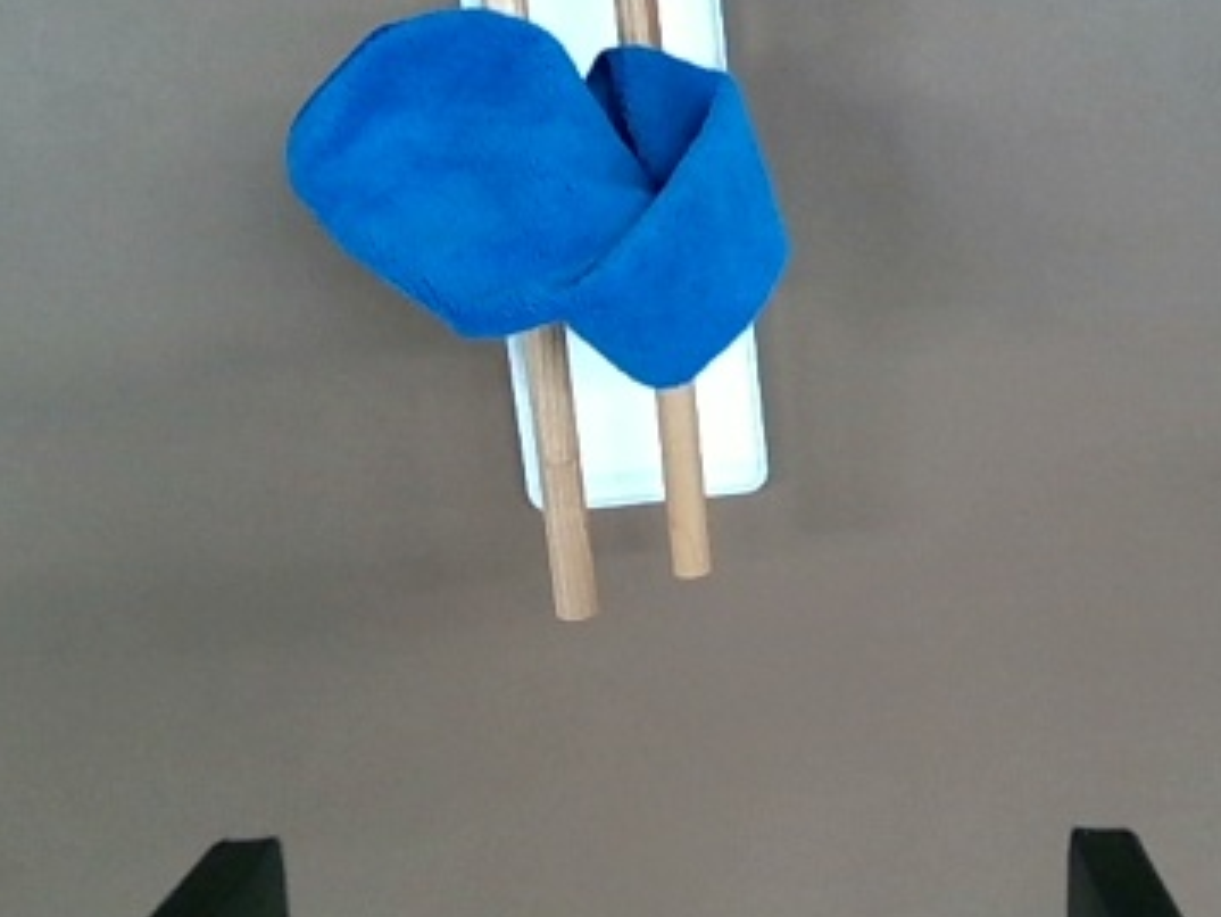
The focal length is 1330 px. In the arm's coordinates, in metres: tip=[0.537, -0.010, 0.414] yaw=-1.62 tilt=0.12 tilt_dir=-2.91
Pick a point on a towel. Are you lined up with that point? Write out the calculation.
Towel: pixel (526, 192)
Spot straight below the gripper: (710, 304)
Offset right in the picture ≈ -0.051 m
Offset up in the picture ≈ 0.064 m
Picture right, in the arm's axes = (cos(yaw), sin(yaw)) = (cos(-1.62), sin(-1.62)) = (-0.049, -0.999)
Picture up, in the arm's axes = (-sin(yaw), cos(yaw)) = (0.999, -0.049)
Move = offset right · picture right + offset up · picture up = -0.051 · (-0.049, -0.999) + 0.064 · (0.999, -0.049) = (0.066, 0.048) m
Target = tip + move = (0.537, -0.010) + (0.066, 0.048) = (0.603, 0.038) m
Distance to move = √(0.066² + 0.048²) = 0.082 m
Lined up (within 0.02 m)? 0.082 ≥ 0.02, so no
